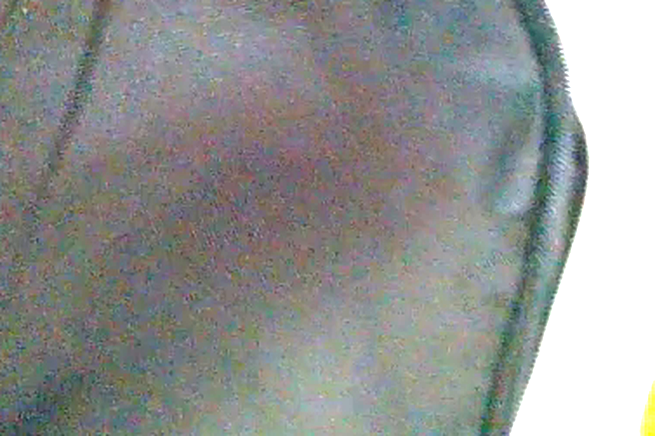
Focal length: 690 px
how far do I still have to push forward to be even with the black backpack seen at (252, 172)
0.101 m
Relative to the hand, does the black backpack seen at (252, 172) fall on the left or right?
left
